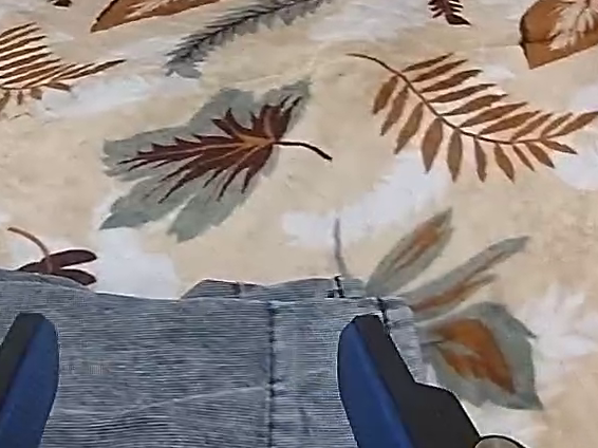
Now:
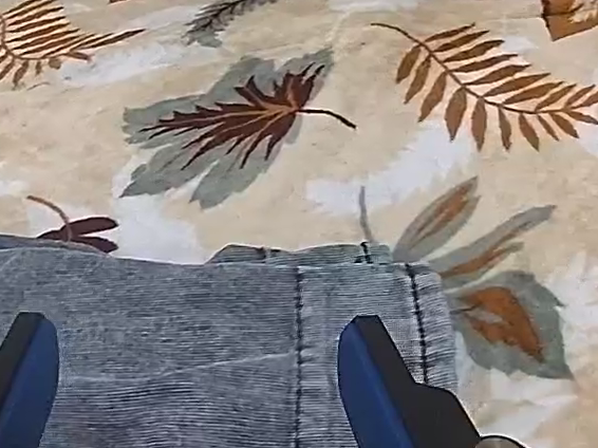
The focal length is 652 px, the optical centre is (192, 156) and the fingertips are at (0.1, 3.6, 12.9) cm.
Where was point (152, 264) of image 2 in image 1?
[129, 299]
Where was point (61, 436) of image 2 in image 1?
out of view
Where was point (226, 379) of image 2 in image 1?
[200, 413]
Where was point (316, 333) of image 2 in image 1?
[288, 367]
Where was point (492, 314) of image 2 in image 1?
[464, 346]
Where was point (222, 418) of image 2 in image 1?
out of view
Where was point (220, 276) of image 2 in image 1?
[195, 311]
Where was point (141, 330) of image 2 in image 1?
[118, 363]
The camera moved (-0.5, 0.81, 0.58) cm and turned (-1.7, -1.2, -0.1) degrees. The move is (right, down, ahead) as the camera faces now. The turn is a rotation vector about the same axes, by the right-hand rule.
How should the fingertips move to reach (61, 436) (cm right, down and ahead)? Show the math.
Same point in image 1: out of view, so can't triangulate
Depth ≈ 23.8 cm
Right of the camera ≈ -5.2 cm
Down from the camera ≈ 11.1 cm
From the fingertips = (right, down, depth) − fingertips = (-5.2, 11.1, 23.8) − (0.1, 3.6, 12.9) = (-5.3, 7.5, 10.9) cm
Between the fingers? no
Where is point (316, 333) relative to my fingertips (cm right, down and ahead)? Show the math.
Same point in image 1: (288, 367)
Lens distortion: small
Corrected for the turn = (288, 367) rotated by (1.7, 1.2, 0.1) degrees = (301, 347)
Shift in x = 301 − 316 = -15 px
Pixels from centre = 301 − 192 = 109 px
Depth = (focal length × move right − pixels from centre × move ahead) ÷ shift = (652 × (-0.5) − 109 × 0.58) ÷ (-15) = (-326 − 63.22) ÷ (-15) = -389.22 ÷ (-15) = 25.9 cm
Right of the camera ≈ 5.1 cm
Down from the camera ≈ 7.3 cm
From the fingertips = (right, down, depth) − fingertips = (5.1, 7.3, 25.9) − (0.1, 3.6, 12.9) = (5.0, 3.7, 13.0) cm
Between the fingers? no
